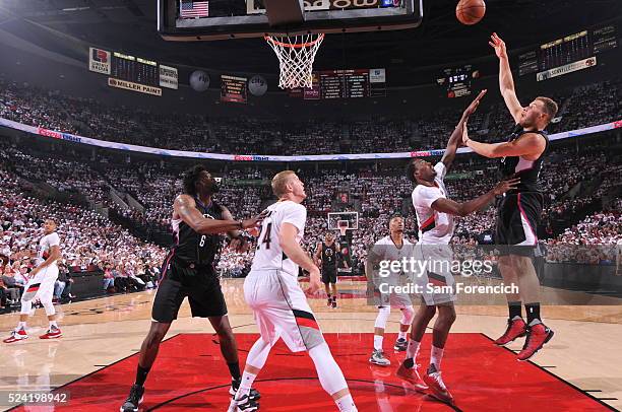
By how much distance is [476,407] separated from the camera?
436cm

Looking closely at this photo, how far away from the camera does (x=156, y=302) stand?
4.59m

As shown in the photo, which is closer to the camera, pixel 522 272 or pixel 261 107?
pixel 522 272

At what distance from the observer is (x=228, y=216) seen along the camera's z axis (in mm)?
4980

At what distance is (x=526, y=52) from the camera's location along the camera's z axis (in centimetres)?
2917

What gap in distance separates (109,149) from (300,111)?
48.9ft

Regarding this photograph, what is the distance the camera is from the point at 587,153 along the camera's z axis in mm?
28000

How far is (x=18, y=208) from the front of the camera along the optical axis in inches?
806

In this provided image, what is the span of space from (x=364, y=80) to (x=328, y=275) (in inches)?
816

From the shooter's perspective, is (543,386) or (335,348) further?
(335,348)

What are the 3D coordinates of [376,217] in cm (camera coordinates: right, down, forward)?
(457, 82, 3219)

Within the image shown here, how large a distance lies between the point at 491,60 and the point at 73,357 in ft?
107

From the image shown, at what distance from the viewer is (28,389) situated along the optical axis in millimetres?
4949

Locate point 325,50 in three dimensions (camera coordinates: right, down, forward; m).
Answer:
(0.95, -10.10, 29.88)

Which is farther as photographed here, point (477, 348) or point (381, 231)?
point (381, 231)

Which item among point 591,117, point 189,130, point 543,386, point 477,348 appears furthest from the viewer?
point 189,130

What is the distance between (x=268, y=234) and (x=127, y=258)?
709 inches

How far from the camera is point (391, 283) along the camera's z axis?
7035mm

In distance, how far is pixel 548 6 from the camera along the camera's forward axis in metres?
24.6

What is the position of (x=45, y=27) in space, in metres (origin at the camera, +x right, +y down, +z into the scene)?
(-15.98, -10.73, 27.75)

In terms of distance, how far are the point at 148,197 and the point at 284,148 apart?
11.0 metres

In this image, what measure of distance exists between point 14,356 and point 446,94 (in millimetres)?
33953

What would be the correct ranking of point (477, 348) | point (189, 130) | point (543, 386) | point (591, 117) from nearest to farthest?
point (543, 386), point (477, 348), point (591, 117), point (189, 130)
